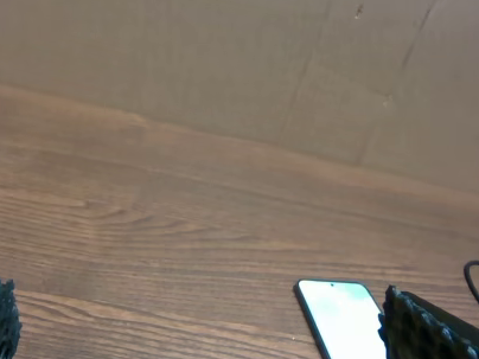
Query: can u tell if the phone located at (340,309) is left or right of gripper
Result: Right.
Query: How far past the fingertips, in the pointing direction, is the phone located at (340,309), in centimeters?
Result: 17.8 cm.
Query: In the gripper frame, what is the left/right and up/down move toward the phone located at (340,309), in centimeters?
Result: 12.0 cm right, then 18.6 cm down.
